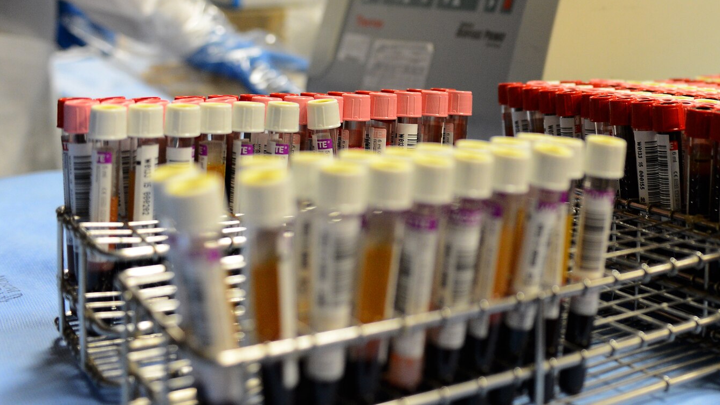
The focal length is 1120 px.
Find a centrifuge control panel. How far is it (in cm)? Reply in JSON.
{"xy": [434, 12], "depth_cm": 86.0}
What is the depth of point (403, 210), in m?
0.475
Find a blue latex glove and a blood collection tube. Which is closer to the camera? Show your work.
Blue latex glove: pixel (247, 62), depth ≈ 111.9 cm
Blood collection tube: pixel (590, 244), depth ≈ 50.9 cm
Comparison: 50.9 < 111.9
Answer: blood collection tube
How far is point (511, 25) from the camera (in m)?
0.780
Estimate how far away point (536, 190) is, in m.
0.500
